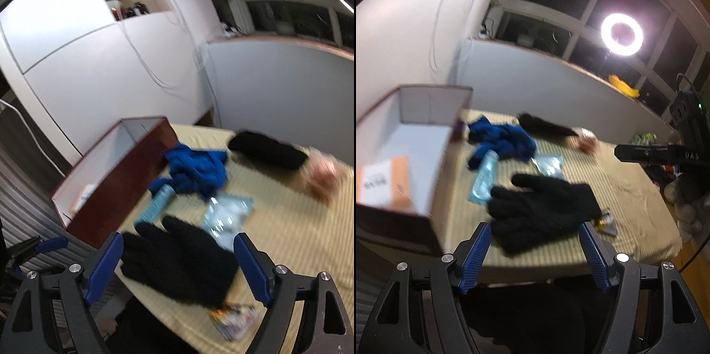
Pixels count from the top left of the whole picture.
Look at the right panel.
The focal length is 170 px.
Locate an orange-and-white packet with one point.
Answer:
[381, 185]

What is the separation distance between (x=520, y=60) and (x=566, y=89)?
0.876 ft

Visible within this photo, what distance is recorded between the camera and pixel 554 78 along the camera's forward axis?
696mm

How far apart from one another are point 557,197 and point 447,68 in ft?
2.189

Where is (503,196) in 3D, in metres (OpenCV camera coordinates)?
(-0.042, 0.028, 0.237)

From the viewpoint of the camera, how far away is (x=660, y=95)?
56.74 inches

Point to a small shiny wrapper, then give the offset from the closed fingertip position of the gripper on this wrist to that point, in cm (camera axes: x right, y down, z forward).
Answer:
(607, 226), offset (13.1, 5.0, 14.2)

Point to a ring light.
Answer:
(622,34)

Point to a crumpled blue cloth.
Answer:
(504, 139)

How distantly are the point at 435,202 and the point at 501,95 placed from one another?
29.14 inches

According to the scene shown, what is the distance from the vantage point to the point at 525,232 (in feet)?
0.714

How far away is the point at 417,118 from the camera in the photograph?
30.9cm

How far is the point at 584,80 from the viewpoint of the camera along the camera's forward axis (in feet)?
2.316

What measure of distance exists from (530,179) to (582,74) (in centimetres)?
69.8

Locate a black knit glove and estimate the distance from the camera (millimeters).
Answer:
(542, 207), 259 millimeters

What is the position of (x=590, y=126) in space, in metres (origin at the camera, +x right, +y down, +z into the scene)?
(0.330, -0.296, 0.905)

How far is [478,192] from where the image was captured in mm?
251

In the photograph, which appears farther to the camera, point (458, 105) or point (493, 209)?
point (458, 105)

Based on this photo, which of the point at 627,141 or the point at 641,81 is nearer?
the point at 627,141

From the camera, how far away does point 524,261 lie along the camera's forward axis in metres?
0.204

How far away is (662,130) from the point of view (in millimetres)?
935

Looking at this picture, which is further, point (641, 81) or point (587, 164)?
point (641, 81)

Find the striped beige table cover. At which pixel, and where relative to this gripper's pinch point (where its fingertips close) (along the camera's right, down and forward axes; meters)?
(626, 196), offset (0.242, 0.011, 0.260)
